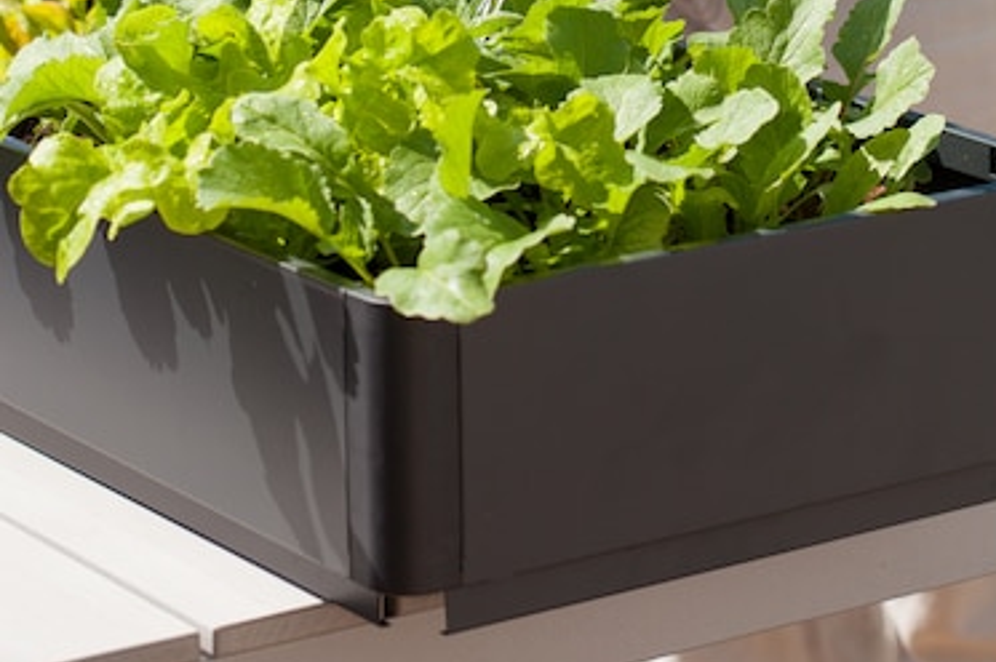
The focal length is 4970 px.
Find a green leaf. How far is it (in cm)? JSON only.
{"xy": [895, 89], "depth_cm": 230.2}
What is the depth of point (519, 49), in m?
2.313
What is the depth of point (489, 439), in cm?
215.3
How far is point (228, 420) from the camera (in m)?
2.233
